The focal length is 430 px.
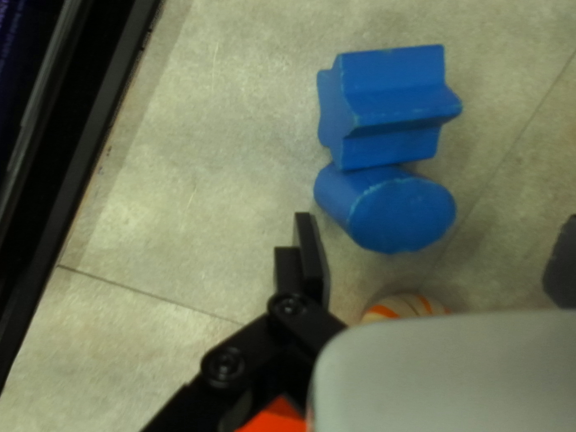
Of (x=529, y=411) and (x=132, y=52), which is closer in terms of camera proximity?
(x=529, y=411)

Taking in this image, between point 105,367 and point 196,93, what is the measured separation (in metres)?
0.135

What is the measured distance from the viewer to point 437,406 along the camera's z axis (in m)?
0.067

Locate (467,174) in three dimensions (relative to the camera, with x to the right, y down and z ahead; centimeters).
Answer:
(8.6, -2.0, 21.3)

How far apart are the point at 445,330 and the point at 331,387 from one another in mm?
24

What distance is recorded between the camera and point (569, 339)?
79 mm

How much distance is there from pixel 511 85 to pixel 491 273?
0.099m

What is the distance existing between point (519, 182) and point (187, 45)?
0.174m

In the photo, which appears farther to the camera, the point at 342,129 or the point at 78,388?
the point at 78,388

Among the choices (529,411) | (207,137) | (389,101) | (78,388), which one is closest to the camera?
(529,411)

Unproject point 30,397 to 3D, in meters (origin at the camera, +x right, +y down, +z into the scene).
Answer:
(-0.121, 0.085, 0.192)

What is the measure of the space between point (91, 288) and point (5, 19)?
0.108 meters

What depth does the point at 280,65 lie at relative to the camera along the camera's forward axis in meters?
0.171

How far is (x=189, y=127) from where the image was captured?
169 millimetres

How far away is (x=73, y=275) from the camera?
17.7 centimetres

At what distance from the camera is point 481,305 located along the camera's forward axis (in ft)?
0.811

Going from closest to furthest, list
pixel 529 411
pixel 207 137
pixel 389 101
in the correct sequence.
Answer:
pixel 529 411
pixel 389 101
pixel 207 137

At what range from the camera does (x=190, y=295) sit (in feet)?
0.643

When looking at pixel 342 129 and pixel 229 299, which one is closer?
pixel 342 129

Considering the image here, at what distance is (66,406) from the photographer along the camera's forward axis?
0.652 feet

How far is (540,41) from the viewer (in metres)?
0.199

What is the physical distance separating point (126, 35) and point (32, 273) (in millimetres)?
105

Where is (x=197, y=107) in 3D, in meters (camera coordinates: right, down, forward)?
(-0.036, -0.043, 0.168)
